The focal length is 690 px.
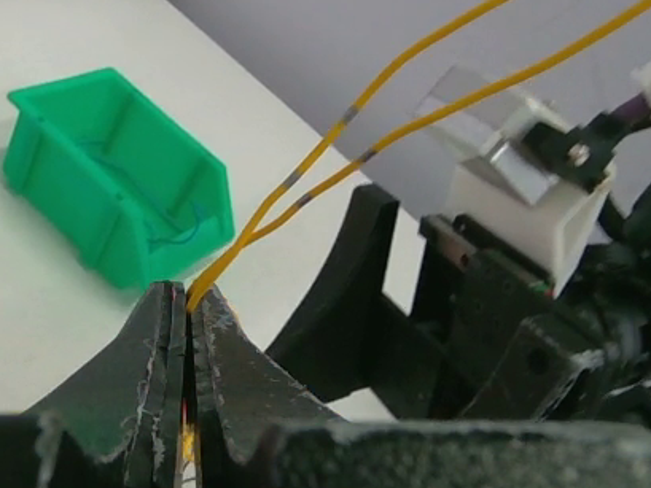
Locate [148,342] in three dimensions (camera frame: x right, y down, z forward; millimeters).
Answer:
(-26, 15, 101)

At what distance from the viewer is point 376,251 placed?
0.295m

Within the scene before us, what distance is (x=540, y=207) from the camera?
0.240 meters

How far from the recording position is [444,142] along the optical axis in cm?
23.7

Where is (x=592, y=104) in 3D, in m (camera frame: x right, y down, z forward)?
(0.269, -0.145, 0.762)

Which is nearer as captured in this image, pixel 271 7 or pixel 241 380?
pixel 241 380

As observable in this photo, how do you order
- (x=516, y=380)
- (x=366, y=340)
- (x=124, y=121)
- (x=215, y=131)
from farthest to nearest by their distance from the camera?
(x=215, y=131) > (x=124, y=121) > (x=366, y=340) > (x=516, y=380)

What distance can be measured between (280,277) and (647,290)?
14.89 inches

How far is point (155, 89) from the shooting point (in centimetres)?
73.9

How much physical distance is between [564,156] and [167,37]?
27.75 inches

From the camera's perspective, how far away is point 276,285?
619 mm

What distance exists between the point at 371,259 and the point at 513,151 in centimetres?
8.6

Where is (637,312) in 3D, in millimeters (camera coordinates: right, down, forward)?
(113, 25, 280)

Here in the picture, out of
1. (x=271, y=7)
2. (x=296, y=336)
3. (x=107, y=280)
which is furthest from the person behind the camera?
(x=271, y=7)

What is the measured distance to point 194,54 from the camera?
0.840 metres

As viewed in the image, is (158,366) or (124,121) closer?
(158,366)

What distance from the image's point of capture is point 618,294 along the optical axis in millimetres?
284

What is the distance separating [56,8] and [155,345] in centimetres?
76.8

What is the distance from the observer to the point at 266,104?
844 millimetres

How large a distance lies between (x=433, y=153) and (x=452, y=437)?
83.1 centimetres

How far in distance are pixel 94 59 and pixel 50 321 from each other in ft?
1.205

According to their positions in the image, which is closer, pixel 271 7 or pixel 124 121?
pixel 124 121

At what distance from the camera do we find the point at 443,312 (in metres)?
0.294
